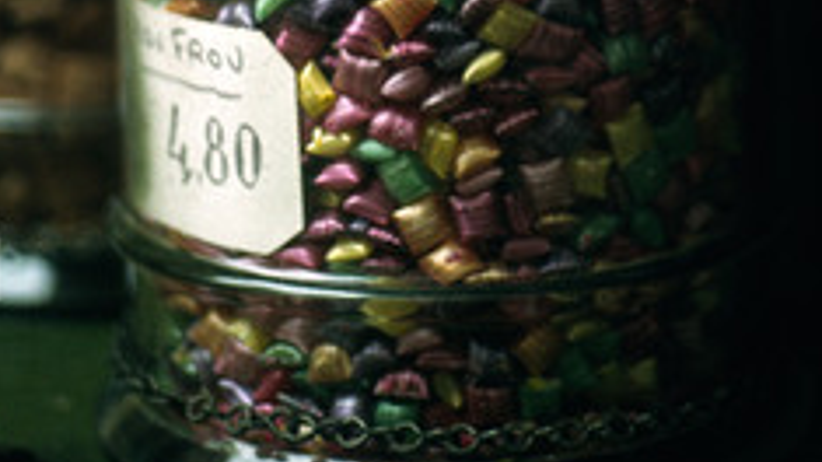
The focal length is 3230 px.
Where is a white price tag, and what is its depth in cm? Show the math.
Position in the image: (215, 134)
Opposite edges: (176, 15), (253, 250)
Apparent size = √((253 - 176)² + (250 - 15)²) = 247 px
Actual size ≈ 6.5 cm
Depth = focal length · actual size / apparent size = 3230 · 6.5 / 247 = 85.0 cm
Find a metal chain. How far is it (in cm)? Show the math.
Position in the image: (424, 439)
Opposite edges: (124, 383), (711, 418)
Apparent size = √((711 - 124)² + (418 - 383)²) = 588 px
Actual size ≈ 15.5 cm
Depth = focal length · actual size / apparent size = 3230 · 15.5 / 588 = 85.1 cm
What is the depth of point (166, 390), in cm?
88.3
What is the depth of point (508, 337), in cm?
84.2
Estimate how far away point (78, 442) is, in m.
0.90
